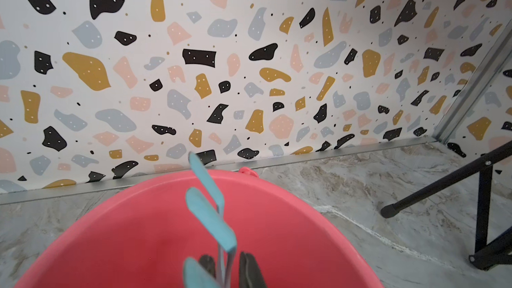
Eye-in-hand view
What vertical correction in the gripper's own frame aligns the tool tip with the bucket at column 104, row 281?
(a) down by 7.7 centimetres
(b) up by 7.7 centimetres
(a)

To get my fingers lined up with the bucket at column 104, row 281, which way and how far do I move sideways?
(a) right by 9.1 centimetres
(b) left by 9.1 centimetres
(b)

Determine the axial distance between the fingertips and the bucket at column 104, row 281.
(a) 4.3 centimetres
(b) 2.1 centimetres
(a)

